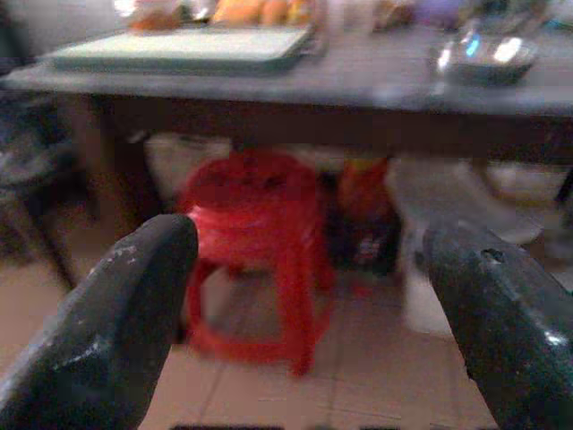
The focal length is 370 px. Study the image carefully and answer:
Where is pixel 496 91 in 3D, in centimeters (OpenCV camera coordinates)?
(22.8, -13.5, 40.0)

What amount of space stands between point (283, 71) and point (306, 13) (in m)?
0.267

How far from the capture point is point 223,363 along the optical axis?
2.875ft

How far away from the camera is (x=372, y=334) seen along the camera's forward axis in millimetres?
910

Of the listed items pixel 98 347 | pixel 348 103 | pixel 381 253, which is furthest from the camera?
pixel 381 253

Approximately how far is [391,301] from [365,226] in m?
0.216

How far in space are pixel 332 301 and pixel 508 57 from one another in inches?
28.15

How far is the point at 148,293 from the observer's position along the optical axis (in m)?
0.068

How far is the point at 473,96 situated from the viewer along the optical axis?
391 millimetres

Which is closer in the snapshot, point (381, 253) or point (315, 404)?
point (315, 404)

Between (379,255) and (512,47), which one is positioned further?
(379,255)

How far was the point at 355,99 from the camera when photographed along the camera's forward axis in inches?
16.10

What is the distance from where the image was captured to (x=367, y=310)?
3.164 feet

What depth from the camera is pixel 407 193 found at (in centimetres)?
92.8

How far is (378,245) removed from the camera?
1032 millimetres

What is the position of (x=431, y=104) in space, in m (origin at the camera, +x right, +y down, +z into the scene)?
(0.154, -0.120, 0.397)

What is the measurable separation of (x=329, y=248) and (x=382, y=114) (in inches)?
27.18

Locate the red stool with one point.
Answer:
[255, 254]
